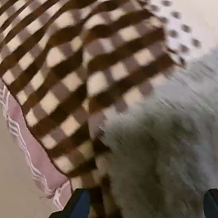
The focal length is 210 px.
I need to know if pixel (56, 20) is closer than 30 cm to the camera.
yes
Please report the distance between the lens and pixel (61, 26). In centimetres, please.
approximately 22.2 cm
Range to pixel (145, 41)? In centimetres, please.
approximately 20.7 cm
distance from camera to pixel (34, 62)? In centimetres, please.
approximately 22.2 cm
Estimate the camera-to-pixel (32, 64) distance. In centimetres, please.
approximately 22.3 cm
